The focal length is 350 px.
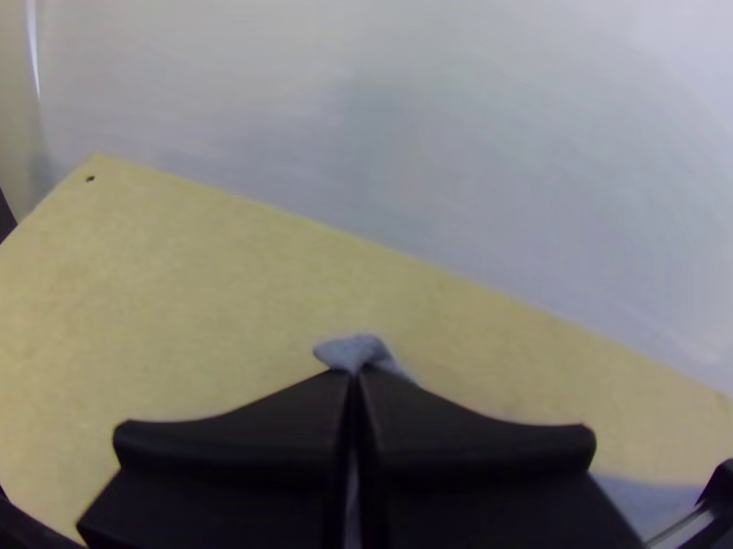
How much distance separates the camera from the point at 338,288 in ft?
0.556

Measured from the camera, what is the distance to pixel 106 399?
0.107 m

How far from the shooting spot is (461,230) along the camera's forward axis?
1.025 ft

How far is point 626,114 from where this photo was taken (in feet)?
0.627

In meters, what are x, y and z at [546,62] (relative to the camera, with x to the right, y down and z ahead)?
(0.128, -0.150, 0.191)

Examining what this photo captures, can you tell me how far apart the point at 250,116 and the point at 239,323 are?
0.733 feet

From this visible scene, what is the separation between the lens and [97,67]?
0.267 metres

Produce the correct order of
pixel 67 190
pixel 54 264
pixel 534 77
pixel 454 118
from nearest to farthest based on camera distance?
pixel 54 264, pixel 67 190, pixel 534 77, pixel 454 118

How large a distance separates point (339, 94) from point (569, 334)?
241mm

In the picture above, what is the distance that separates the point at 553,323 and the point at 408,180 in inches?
6.67

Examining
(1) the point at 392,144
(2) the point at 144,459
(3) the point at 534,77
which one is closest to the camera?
(2) the point at 144,459

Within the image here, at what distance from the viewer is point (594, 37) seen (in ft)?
0.535

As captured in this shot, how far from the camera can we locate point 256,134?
0.978 ft

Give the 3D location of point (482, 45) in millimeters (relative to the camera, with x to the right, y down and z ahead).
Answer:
(82, -161, 198)

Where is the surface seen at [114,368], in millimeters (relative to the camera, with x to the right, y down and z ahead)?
(-105, 39, 116)

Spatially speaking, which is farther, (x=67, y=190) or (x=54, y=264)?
(x=67, y=190)

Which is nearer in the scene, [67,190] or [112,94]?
[67,190]

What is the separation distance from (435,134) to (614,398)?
0.748 feet

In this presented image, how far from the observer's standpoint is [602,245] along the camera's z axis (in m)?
0.275

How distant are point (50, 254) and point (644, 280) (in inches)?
19.20

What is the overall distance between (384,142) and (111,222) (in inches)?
8.34

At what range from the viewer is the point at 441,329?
0.551 ft

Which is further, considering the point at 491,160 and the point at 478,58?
the point at 491,160
